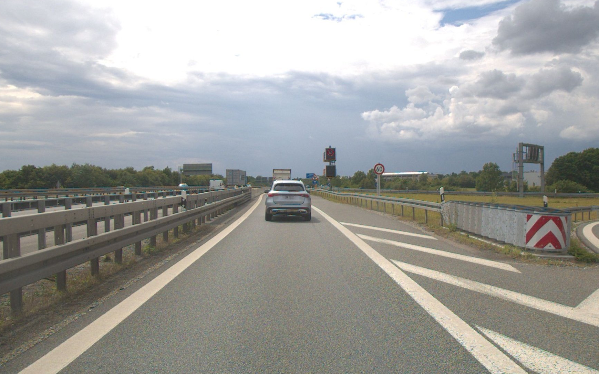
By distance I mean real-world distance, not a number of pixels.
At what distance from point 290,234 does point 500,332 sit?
1155 centimetres

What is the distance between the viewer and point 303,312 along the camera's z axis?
6.62 metres

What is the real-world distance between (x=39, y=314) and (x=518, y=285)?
264 inches

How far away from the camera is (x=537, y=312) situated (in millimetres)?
6722

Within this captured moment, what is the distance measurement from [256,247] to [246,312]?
6.99 m

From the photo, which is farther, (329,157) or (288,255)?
(329,157)

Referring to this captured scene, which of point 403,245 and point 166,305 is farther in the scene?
point 403,245

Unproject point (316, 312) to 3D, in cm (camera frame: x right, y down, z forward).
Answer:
(21, 145, 672)

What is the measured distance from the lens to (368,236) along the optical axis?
53.7ft

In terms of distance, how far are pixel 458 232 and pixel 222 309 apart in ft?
40.2

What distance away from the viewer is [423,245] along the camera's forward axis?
1412 cm

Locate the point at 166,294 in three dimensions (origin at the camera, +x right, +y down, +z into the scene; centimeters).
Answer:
(-186, 144, 785)

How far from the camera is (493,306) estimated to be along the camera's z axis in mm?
7049

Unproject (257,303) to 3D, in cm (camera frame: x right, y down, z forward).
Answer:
(-54, 143, 720)

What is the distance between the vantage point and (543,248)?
1136 cm

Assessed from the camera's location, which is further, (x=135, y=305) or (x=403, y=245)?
(x=403, y=245)

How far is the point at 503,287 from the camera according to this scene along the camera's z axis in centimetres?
828

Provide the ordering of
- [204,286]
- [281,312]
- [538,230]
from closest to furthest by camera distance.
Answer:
[281,312]
[204,286]
[538,230]

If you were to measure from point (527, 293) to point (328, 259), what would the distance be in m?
4.40

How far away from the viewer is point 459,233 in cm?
1709

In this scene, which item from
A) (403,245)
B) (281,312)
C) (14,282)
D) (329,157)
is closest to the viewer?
(14,282)

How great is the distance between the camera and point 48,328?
611 cm

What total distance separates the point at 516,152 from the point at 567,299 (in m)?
76.7
